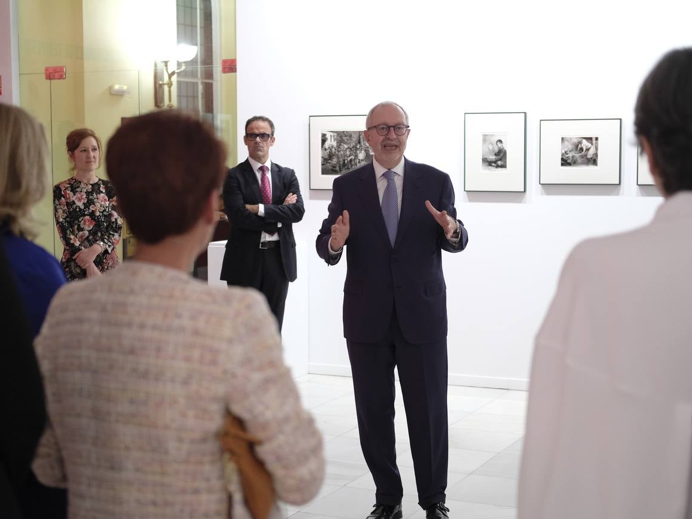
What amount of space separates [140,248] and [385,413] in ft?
10.2

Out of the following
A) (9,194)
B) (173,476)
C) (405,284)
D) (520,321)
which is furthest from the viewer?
(520,321)

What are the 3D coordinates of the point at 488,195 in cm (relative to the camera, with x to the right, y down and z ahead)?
(128, -58, 823)

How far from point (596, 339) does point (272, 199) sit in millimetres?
5887

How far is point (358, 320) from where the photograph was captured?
4.83 m

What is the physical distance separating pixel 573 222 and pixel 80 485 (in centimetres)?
663

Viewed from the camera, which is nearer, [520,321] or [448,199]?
[448,199]

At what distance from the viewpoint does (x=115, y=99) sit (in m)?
9.45

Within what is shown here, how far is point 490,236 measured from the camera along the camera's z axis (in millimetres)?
8225

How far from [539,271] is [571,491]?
6185mm

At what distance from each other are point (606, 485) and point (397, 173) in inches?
124

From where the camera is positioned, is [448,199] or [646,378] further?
[448,199]

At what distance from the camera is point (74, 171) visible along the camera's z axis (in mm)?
7916

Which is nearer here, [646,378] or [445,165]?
[646,378]

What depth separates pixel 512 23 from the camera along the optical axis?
8.07 meters

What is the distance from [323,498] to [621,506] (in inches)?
137

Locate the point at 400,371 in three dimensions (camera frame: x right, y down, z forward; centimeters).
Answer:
(29, 59, 484)

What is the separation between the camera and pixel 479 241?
8263 mm

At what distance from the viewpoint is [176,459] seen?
1.79 m

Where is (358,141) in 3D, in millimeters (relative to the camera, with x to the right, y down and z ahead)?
(119, -1110, 8628)

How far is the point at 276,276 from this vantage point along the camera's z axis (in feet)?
25.0

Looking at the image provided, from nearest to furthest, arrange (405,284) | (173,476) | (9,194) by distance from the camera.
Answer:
(173,476) → (9,194) → (405,284)

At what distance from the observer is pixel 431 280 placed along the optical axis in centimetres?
482
